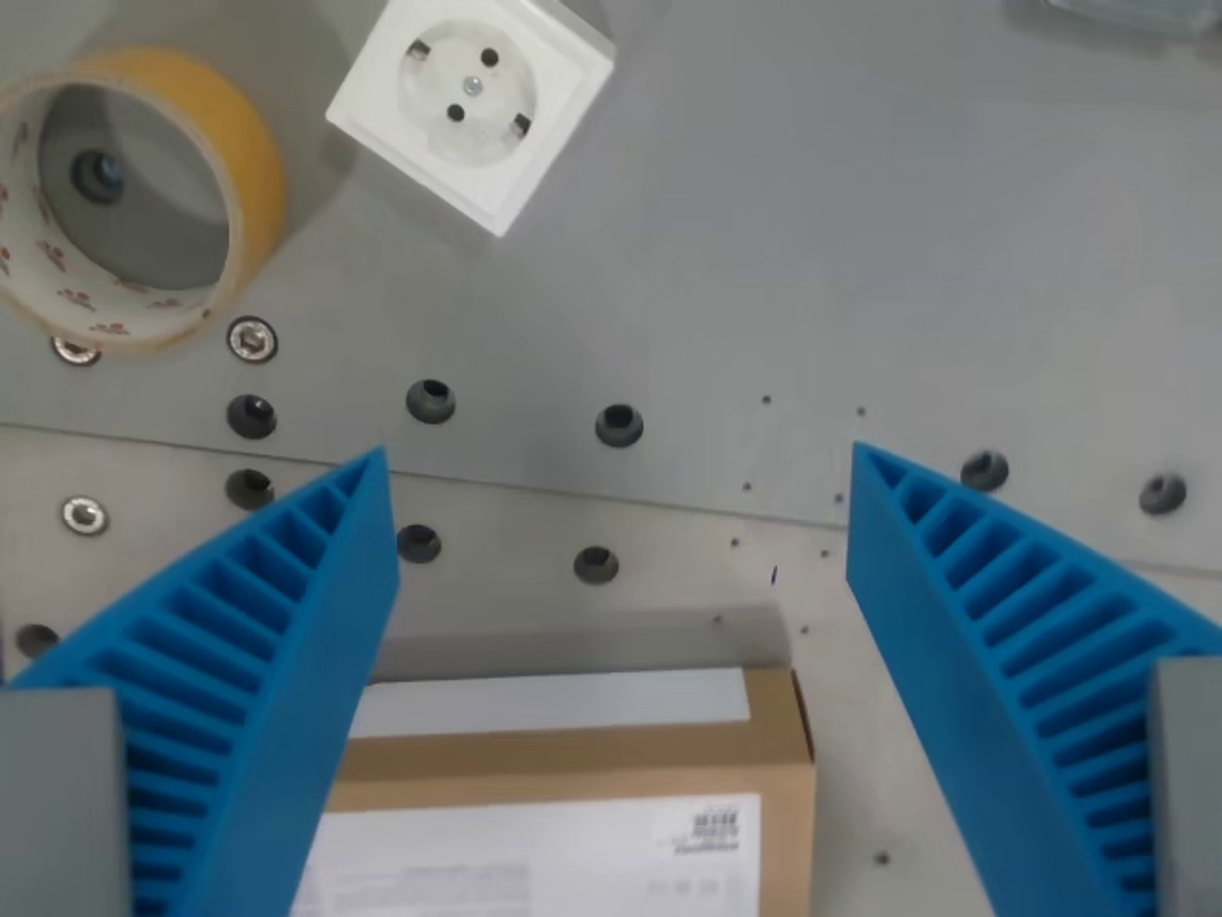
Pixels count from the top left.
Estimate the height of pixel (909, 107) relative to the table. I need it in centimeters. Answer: roughly 0.0 centimetres
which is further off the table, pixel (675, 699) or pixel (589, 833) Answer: pixel (589, 833)
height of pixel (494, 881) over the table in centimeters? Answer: roughly 6.5 centimetres
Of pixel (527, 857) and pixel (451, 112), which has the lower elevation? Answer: pixel (451, 112)
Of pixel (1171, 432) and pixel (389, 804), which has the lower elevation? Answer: pixel (1171, 432)
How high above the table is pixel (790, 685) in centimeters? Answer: roughly 1.8 centimetres
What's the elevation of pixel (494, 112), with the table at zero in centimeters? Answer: roughly 3.3 centimetres
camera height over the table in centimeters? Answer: roughly 39.7 centimetres
